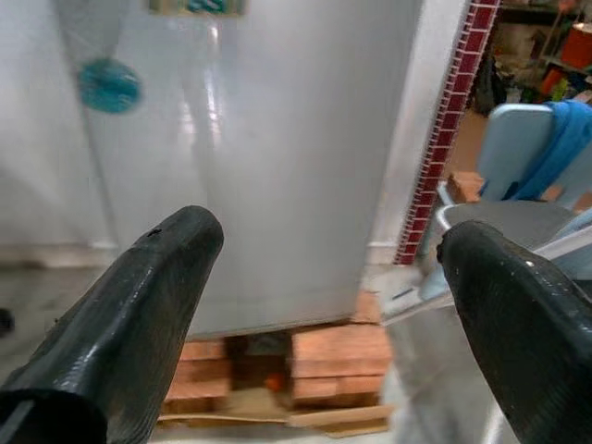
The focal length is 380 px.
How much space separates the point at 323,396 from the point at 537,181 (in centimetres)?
70.2

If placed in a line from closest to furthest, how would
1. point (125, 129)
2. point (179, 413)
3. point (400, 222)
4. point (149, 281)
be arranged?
point (149, 281) → point (125, 129) → point (179, 413) → point (400, 222)

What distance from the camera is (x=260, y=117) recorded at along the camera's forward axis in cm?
51.6

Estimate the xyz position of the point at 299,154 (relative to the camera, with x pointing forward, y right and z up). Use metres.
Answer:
(0.562, 0.006, 0.092)

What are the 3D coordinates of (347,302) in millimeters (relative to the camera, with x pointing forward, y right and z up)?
(793, 110, -184)

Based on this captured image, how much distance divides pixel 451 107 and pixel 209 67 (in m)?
0.74

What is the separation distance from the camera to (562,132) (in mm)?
819

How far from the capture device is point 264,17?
1.470 ft

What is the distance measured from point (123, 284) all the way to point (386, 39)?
51.9 centimetres

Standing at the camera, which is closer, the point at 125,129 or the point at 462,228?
the point at 462,228

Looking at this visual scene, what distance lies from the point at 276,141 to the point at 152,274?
0.49 metres

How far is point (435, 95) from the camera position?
0.99m

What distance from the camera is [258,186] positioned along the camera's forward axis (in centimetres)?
57.6

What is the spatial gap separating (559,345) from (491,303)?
19 millimetres

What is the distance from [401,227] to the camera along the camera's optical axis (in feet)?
4.00

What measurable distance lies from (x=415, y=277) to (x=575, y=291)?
1.24 metres

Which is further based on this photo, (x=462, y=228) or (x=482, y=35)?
(x=482, y=35)

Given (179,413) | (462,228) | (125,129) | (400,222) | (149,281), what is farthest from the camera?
(400,222)

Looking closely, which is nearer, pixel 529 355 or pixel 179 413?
pixel 529 355

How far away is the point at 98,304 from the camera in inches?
2.42

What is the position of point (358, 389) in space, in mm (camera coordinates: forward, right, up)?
(814, 138, -379)

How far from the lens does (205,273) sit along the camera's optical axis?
0.10 metres

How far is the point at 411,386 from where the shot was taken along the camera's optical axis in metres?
0.92
